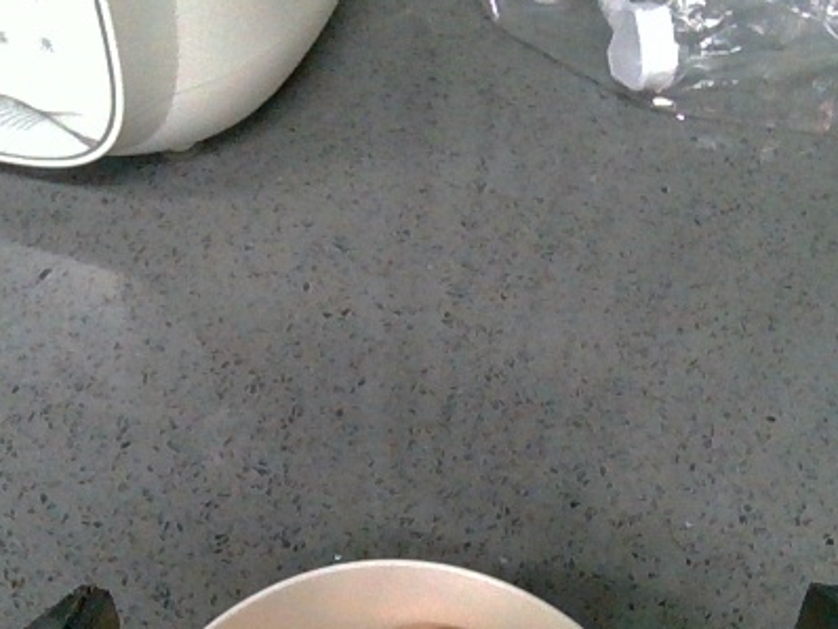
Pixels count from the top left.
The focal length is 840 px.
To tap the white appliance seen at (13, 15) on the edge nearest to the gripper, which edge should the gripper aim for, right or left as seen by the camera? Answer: Right.
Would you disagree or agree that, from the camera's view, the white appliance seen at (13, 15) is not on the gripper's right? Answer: Agree.
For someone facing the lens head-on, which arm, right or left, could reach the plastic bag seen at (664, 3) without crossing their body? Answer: Left.
